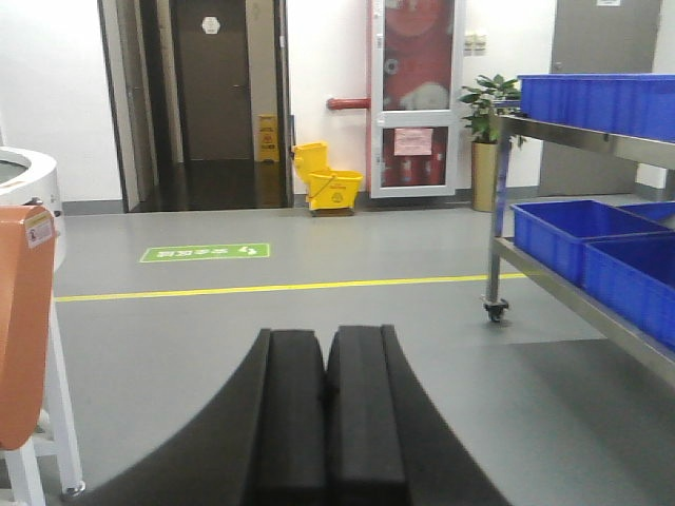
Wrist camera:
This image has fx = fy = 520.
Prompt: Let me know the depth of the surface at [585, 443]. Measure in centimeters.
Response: 151.5 centimeters.

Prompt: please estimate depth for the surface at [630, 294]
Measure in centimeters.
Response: 141.0 centimeters.

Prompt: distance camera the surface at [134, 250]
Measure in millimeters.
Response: 3215 millimeters.

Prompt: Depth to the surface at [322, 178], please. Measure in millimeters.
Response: 3874 millimeters.

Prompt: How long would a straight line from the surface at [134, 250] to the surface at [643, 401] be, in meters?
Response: 2.715 meters.

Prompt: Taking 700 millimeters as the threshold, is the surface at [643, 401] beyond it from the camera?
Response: Yes.

